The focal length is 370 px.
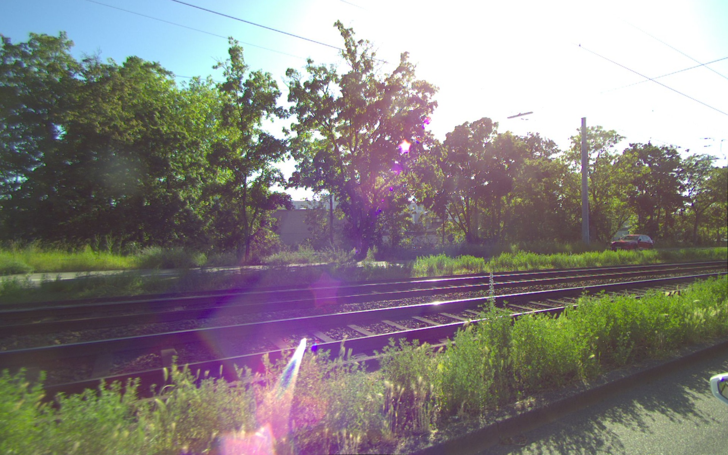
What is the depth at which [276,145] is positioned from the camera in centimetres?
1619

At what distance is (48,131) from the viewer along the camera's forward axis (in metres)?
20.9

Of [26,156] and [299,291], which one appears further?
[26,156]

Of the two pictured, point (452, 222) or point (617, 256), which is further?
point (452, 222)

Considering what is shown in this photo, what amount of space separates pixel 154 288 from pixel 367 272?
18.8 feet

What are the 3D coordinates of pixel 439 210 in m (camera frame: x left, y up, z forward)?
(-6.05, 1.60, 31.00)

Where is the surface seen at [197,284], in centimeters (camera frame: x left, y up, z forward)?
(402, -125, 886)

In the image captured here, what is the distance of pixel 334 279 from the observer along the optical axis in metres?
10.5

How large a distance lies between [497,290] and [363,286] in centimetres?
343

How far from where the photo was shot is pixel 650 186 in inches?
2045

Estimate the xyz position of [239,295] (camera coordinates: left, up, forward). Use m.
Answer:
(2.85, -1.40, 8.35)

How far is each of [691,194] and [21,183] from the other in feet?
234

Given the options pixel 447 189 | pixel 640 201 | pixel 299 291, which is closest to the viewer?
pixel 299 291

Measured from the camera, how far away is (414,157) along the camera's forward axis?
1838 cm

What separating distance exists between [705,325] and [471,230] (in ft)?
102

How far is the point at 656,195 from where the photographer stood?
50.7m

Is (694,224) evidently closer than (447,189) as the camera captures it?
No

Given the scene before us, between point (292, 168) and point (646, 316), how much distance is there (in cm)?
1657

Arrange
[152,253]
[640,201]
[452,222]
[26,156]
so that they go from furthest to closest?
[640,201]
[452,222]
[26,156]
[152,253]

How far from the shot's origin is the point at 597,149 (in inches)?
1576

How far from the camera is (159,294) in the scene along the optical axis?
26.5ft

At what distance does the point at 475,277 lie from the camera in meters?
12.2

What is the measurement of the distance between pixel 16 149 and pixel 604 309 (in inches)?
1223
